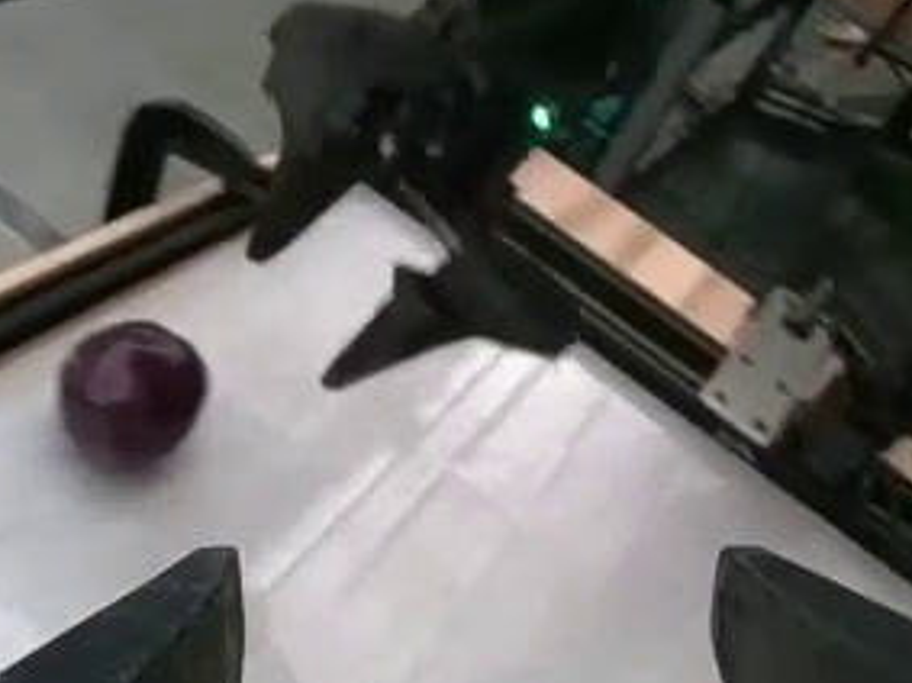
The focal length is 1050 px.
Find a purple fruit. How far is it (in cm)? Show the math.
Pixel: (133, 378)
Opposite edges: (62, 394), (204, 394)
Size in pixels = 204 − 62 = 142 px
Physical size ≈ 6.2 cm
Depth = focal length × physical size / size in pixels = 1050 × 6.2 / 142 = 45.8 cm
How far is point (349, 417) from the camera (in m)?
0.564
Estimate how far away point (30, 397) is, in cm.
49.7
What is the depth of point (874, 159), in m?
2.744
